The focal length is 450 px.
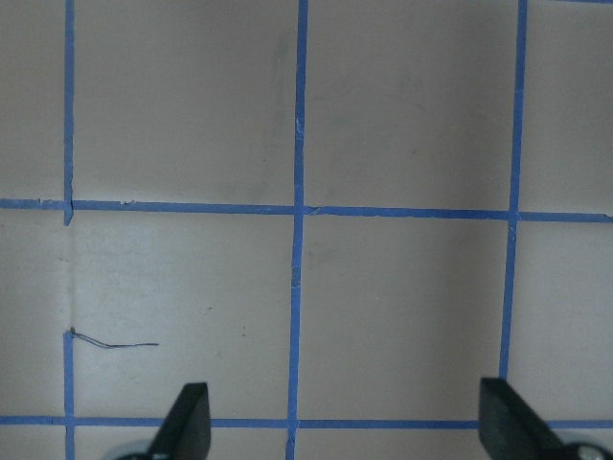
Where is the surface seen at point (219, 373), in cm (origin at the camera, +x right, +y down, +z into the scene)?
(-9.9, 15.9, 49.5)

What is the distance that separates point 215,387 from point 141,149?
0.898 feet

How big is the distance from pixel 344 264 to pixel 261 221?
10.2 centimetres

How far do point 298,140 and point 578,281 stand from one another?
35.5 centimetres

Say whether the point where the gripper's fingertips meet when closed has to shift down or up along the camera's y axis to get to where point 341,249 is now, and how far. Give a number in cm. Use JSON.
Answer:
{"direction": "up", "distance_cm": 3.6}

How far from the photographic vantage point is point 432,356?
1.654ft

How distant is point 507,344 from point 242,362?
0.30 meters

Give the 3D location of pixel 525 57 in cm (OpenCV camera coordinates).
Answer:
(23.7, -18.8, 48.6)

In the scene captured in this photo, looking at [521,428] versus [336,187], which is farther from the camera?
[336,187]

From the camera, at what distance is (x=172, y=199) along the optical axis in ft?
1.58

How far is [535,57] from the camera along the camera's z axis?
48.6cm

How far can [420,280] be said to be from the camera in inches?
19.60

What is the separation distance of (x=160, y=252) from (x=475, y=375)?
0.38 meters

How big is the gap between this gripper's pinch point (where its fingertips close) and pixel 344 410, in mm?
375

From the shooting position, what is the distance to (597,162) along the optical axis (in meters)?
0.50

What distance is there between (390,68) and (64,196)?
0.38 meters

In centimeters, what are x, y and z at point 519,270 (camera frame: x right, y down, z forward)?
(23.8, 4.6, 50.2)

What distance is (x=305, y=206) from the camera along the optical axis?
487 millimetres

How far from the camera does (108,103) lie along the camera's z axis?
471 millimetres

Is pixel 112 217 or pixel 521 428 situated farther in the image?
pixel 112 217

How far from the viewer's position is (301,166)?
0.48 metres

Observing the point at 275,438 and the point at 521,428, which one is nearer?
the point at 521,428

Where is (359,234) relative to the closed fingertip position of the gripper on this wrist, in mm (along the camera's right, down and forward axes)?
(45, -53, 331)

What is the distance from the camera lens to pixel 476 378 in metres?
0.51

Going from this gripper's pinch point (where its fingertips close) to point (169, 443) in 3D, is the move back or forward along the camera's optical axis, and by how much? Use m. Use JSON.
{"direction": "back", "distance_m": 0.050}
